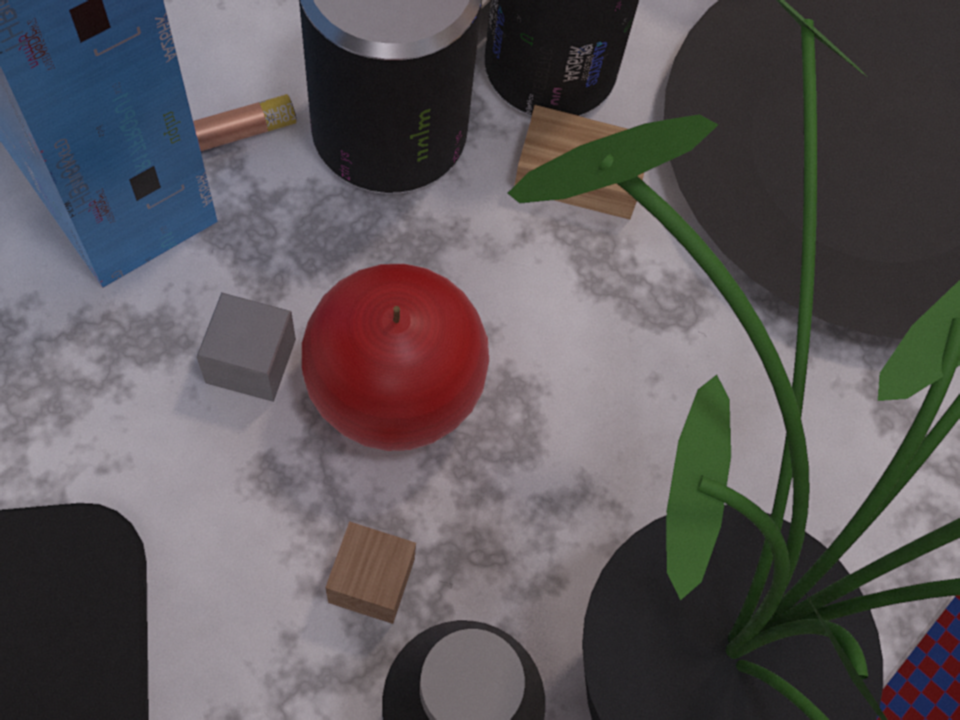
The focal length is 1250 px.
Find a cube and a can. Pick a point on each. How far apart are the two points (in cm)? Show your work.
Cube: pixel (370, 572), depth ≈ 48.5 cm
Can: pixel (389, 87), depth ≈ 50.3 cm
Offset in the image plane ≈ 19.2 cm
Depth offset = 50.3 − 48.5 = 1.8 cm
Total distance = √(offset in the image plane² + depth offset²) = √(19.2² + 1.8²) = 19.3 cm
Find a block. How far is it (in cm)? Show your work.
Pixel: (247, 346)
Opposite edges: (234, 390), (258, 302)
Span in pixels = √((258 − 234)² + (390 − 302)²) = 91 px
Real span ≈ 3.9 cm
Distance from the camera = focal length × real span / span in pixels = 1250 × 3.9 / 91 = 53.6 cm
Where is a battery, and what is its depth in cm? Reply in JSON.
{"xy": [245, 122], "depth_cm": 57.8}
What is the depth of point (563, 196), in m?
0.262
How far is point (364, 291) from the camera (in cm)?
48.9
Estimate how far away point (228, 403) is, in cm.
53.8
